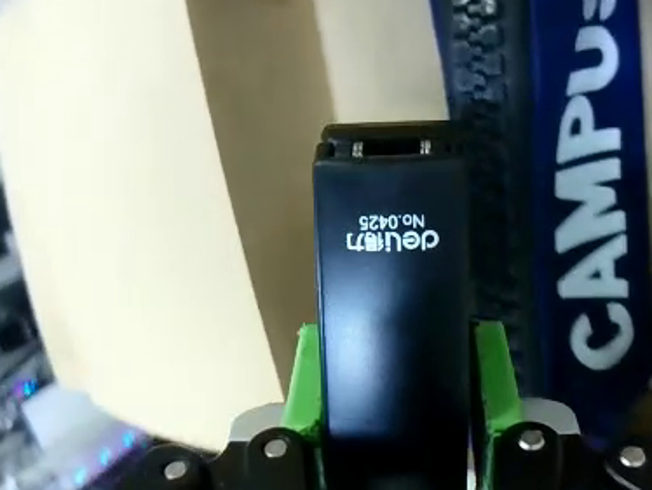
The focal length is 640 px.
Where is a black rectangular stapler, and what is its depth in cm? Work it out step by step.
Location: (391, 285)
Endpoints: (321, 356), (469, 355)
Apparent span = √((469 - 321)² + (356 - 355)²) = 148 px
Real span ≈ 2.7 cm
Depth = focal length · real span / apparent span = 640 · 2.7 / 148 = 11.7 cm
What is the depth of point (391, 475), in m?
0.117
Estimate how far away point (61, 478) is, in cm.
173.3
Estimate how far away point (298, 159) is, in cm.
28.7
